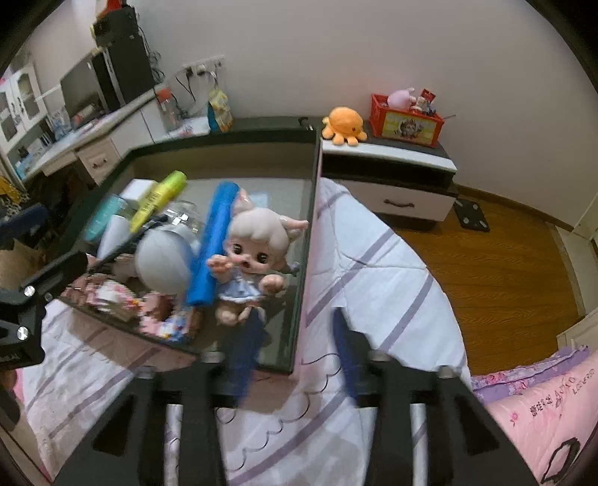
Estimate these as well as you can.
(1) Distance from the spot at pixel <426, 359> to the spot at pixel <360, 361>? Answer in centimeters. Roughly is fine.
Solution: About 11 cm
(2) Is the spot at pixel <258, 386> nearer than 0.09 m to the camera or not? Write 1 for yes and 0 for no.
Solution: 0
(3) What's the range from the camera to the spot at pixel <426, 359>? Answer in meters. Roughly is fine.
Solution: About 0.14 m
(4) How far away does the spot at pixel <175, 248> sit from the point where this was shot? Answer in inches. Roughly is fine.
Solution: About 5 in
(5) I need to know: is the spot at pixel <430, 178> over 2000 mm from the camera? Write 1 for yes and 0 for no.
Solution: 0
